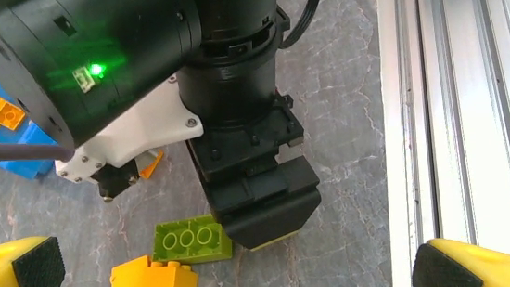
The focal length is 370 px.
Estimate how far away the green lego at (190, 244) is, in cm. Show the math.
Physical span ~ 3.3 cm
Edge pixels: (188, 219), (193, 262)
Span in pixels = sqrt((193 - 188)**2 + (262 - 219)**2) = 43 px
Depth = focal length * physical span / span in pixels = 370 * 3.3 / 43 = 28.4 cm
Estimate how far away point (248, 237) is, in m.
0.214
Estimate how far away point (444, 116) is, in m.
0.267
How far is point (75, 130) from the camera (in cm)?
11.2
